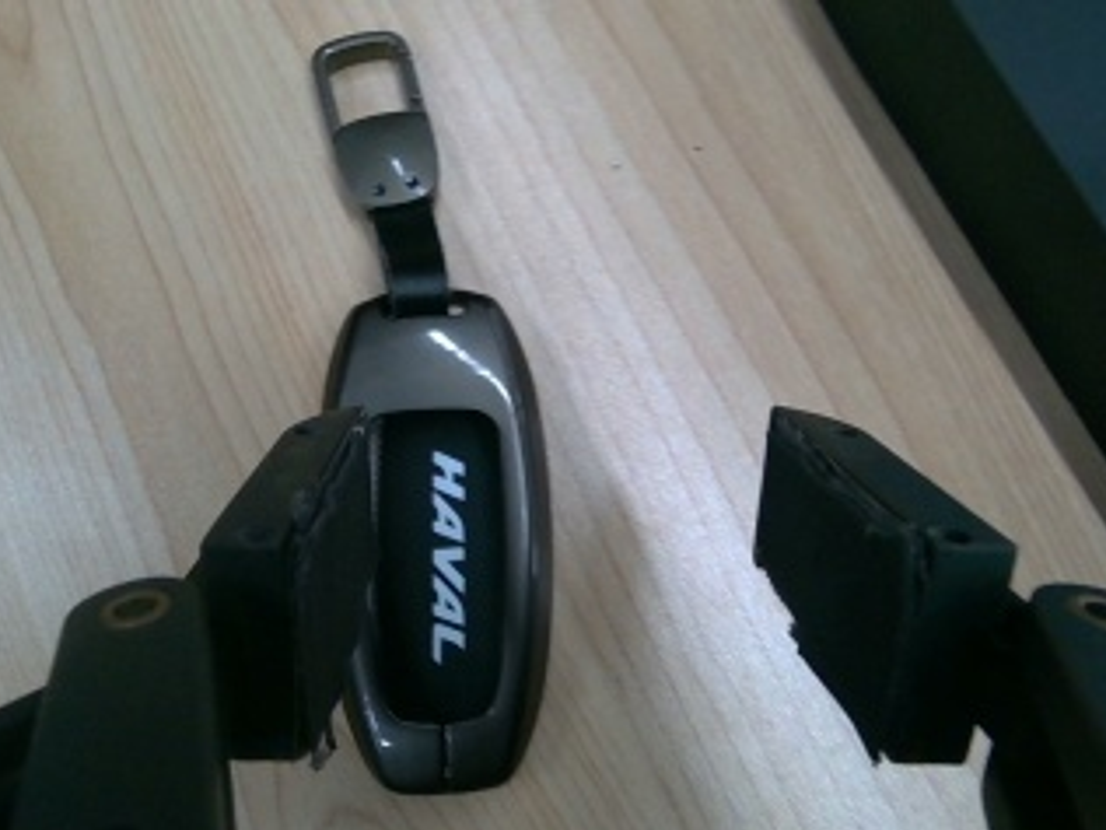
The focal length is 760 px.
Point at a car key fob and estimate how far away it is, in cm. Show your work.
Pixel: (428, 369)
Opposite edges: (411, 69), (460, 789)
Size in the image = sqrt((460 - 411)^2 + (789 - 69)^2) = 722 px
Actual size: about 14.2 cm
Depth = focal length * actual size / size in the image = 760 * 14.2 / 722 = 14.9 cm
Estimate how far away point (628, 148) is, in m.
0.165
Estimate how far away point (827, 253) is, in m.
0.162
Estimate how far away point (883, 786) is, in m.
0.144
